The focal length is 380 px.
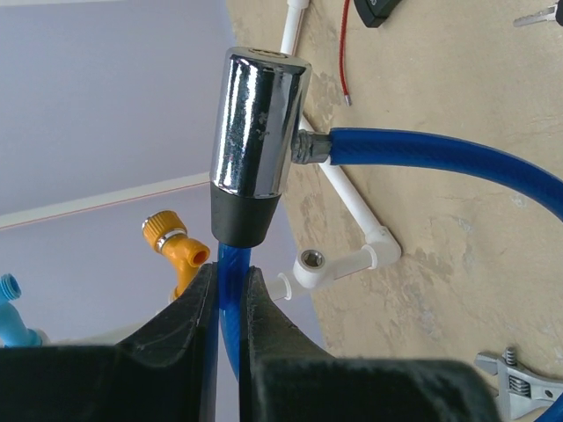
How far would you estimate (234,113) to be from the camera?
0.103 m

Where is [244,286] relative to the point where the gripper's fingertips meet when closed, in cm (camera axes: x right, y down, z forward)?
(0.8, -0.2, -2.7)

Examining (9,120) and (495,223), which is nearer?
(495,223)

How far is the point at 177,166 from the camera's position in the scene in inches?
31.75

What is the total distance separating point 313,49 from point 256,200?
1.833ft

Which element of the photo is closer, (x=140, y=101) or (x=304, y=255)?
(x=304, y=255)

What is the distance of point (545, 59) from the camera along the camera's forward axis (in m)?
0.315

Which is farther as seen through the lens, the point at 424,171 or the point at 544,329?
the point at 424,171

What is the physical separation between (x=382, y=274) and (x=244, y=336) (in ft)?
1.703

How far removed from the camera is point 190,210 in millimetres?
795

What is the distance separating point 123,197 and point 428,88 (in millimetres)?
568

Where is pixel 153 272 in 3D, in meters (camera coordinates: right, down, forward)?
(-0.257, 0.124, 0.740)

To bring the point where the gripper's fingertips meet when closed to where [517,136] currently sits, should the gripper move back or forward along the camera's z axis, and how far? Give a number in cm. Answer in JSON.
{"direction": "forward", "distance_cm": 20.1}

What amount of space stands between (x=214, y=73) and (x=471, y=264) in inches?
27.81

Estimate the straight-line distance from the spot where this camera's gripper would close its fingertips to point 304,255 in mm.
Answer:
301

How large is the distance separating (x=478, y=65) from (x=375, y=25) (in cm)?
14.3

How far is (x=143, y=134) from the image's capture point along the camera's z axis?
0.793m

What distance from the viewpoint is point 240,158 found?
107 mm

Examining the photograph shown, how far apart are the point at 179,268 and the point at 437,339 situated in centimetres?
34.8

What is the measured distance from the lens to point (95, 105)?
76.7 centimetres

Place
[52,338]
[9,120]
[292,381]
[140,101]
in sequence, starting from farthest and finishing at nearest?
[140,101], [9,120], [52,338], [292,381]

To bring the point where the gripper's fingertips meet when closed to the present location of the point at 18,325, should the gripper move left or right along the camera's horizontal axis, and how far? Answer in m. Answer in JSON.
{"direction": "left", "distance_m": 0.194}

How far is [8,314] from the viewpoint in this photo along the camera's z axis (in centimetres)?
27.3

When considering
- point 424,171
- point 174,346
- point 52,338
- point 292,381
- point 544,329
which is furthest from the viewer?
point 52,338

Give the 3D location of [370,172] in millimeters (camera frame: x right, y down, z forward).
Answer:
(125, -54, 544)

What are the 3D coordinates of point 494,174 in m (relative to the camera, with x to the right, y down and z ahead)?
(0.074, -0.013, 0.137)

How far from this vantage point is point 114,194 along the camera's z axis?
71.7 centimetres
